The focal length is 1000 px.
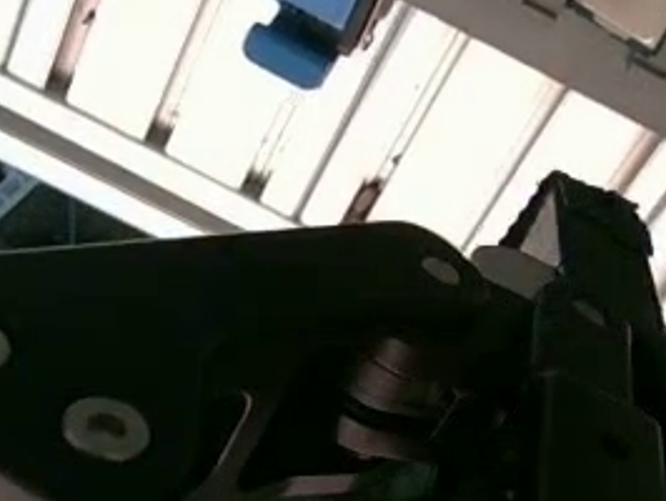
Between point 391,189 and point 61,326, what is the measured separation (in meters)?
0.31

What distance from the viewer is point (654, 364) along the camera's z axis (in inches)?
4.96

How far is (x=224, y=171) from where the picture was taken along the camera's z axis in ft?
1.31

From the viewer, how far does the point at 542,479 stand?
0.09m

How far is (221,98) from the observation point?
0.39 m

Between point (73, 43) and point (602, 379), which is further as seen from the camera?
point (73, 43)

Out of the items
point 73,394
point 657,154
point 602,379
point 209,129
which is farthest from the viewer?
point 209,129

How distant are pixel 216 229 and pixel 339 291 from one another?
31.1 cm

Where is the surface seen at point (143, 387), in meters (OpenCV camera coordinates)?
(-0.015, 0.011, 0.086)

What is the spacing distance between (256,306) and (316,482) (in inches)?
0.93

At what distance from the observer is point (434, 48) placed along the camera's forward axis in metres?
0.36

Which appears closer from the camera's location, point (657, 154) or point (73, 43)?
point (657, 154)

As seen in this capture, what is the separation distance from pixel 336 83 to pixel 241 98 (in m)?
0.04

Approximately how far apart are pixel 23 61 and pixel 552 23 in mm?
196

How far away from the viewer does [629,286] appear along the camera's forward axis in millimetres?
143

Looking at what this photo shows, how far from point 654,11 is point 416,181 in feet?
0.37

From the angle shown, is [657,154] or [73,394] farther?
[657,154]

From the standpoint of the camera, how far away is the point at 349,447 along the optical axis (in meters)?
0.11

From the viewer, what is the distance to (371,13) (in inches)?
7.81

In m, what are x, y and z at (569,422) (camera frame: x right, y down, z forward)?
(0.023, 0.017, 0.096)

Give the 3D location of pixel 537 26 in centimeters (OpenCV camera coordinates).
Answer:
(7.0, -7.7, 33.8)

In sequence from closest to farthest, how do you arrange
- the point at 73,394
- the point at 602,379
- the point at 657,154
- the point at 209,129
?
the point at 73,394 < the point at 602,379 < the point at 657,154 < the point at 209,129

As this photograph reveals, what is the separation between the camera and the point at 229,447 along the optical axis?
0.10 meters
